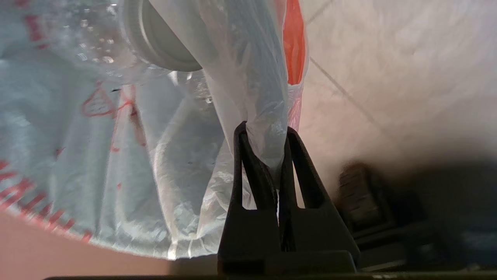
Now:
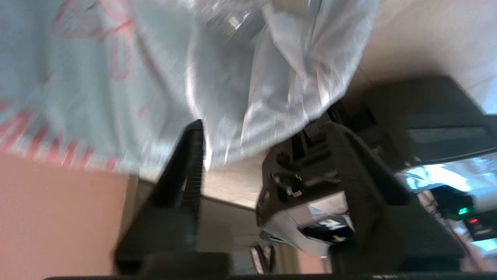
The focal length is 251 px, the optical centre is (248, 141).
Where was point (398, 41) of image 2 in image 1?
[444, 131]
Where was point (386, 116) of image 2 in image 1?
[436, 212]
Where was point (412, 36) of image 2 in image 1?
[458, 126]
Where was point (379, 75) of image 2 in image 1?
[426, 159]
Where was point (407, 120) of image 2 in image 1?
[460, 220]
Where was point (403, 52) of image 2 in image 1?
[450, 140]
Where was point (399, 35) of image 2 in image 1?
[444, 125]
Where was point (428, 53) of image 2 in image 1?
[479, 141]
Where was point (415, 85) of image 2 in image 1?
[468, 172]
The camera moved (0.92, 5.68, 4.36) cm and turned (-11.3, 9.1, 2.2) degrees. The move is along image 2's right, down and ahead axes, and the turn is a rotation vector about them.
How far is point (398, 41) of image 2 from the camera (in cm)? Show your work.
In image 1: (444, 131)
Lens distortion: small
Without the rotation = (444, 131) rotated by (11.3, -9.1, -2.2) degrees = (389, 78)
Shift in y = 78 - 41 = 37 px
Pixels from centre = 78 - 141 = -63 px
Depth = (focal length × move down - pixels from centre × move ahead) / shift = (251 × 5.68 - (-63) × 4.36) / 37 = (1425.68 - (-274.68)) / 37 = 1700.36 / 37 = 46.0 cm
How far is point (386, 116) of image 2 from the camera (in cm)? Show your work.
In image 1: (436, 212)
Lens distortion: small
Without the rotation = (436, 212) rotated by (11.3, -9.1, -2.2) degrees = (377, 151)
Shift in y = 151 - 116 = 35 px
Pixels from centre = 151 - 141 = 10 px
Depth = (focal length × move down - pixels from centre × move ahead) / shift = (251 × 5.68 - 10 × 4.36) / 35 = (1425.68 - 43.6) / 35 = 1382.08 / 35 = 39.5 cm
